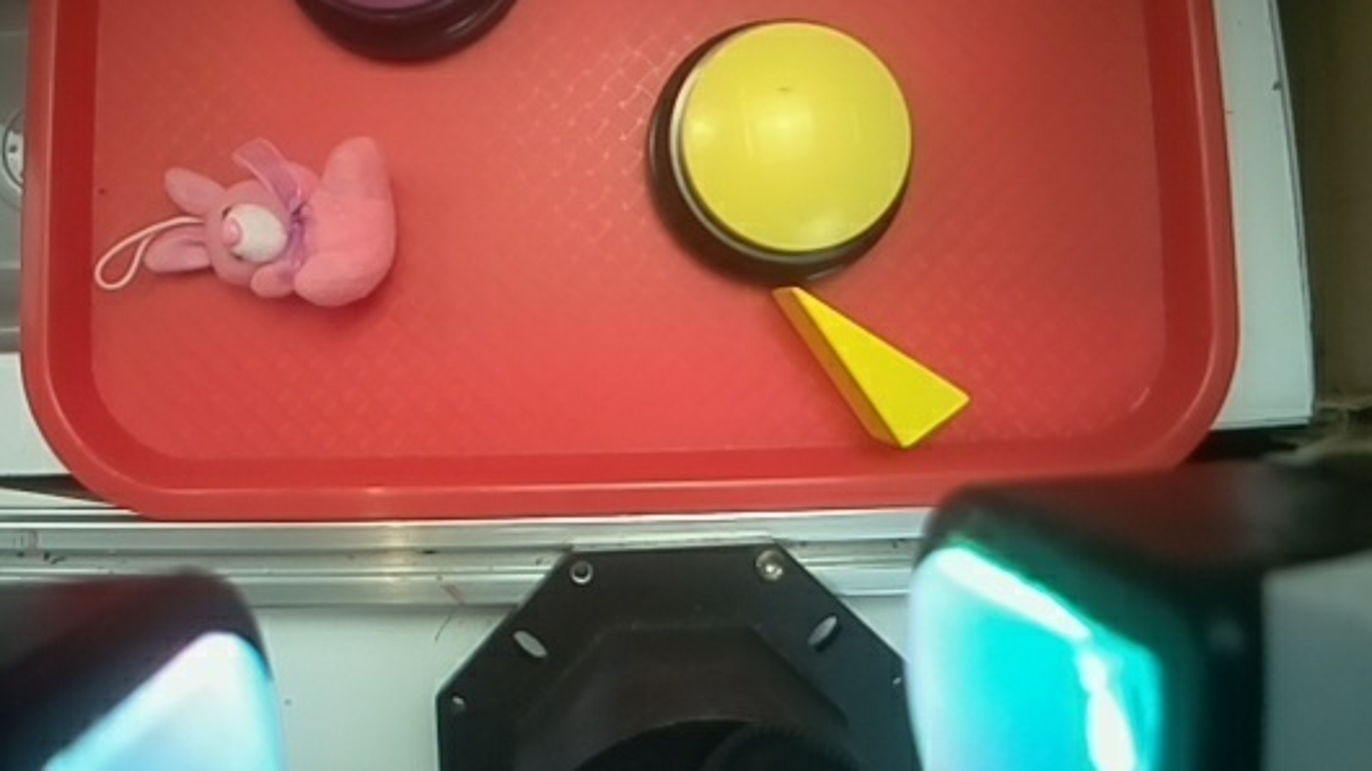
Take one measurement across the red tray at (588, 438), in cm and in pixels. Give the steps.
Physical span ≈ 40.7 cm
Edges: (29, 102), (1217, 102)
Span in the image = 1217 − 29 = 1188 px
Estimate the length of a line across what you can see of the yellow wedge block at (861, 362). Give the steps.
Physical span ≈ 2.3 cm
Edges: (841, 395), (879, 336)
Span in the image = √((879 − 841)² + (395 − 336)²) = 70 px
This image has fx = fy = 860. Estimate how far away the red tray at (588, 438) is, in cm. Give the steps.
Distance from the camera = focal length × physical span / span in the image = 860 × 40.7 / 1188 = 29.5 cm
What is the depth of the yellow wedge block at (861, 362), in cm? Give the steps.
Distance from the camera = focal length × physical span / span in the image = 860 × 2.3 / 70 = 28.3 cm
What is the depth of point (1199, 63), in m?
0.28
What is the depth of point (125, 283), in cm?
28.8
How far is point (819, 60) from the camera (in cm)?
25.9
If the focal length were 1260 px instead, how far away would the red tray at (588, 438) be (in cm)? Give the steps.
Distance from the camera = focal length × physical span / span in the image = 1260 × 40.7 / 1188 = 43.2 cm
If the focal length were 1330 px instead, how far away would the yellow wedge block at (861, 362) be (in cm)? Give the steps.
Distance from the camera = focal length × physical span / span in the image = 1330 × 2.3 / 70 = 43.7 cm
